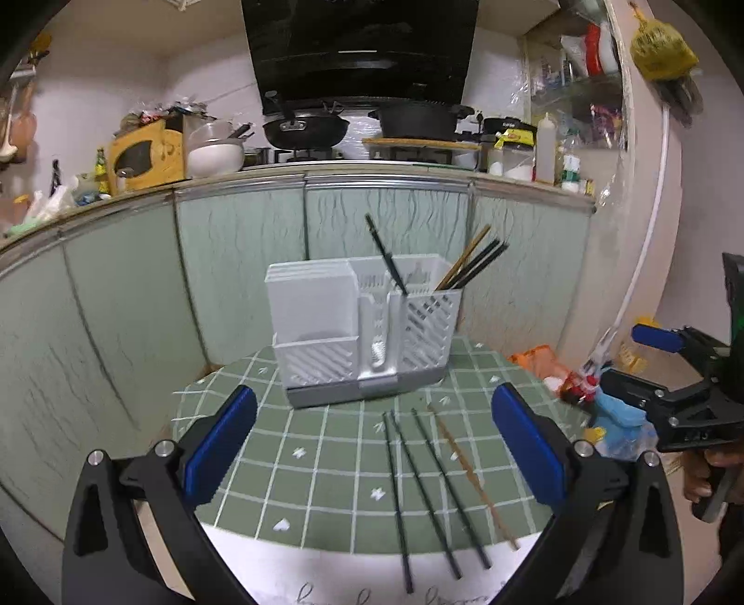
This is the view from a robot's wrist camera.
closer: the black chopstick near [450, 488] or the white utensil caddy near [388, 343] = black chopstick
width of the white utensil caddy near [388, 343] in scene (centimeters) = 23.9
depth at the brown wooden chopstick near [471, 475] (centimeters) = 28.2
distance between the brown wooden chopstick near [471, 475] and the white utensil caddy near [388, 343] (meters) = 0.199
